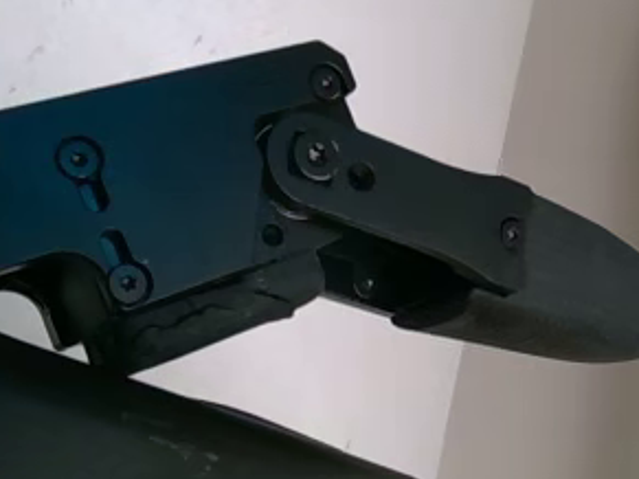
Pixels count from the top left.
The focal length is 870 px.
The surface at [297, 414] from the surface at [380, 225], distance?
347 millimetres
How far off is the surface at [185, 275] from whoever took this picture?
80 millimetres
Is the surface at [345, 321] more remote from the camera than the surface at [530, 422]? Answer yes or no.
no
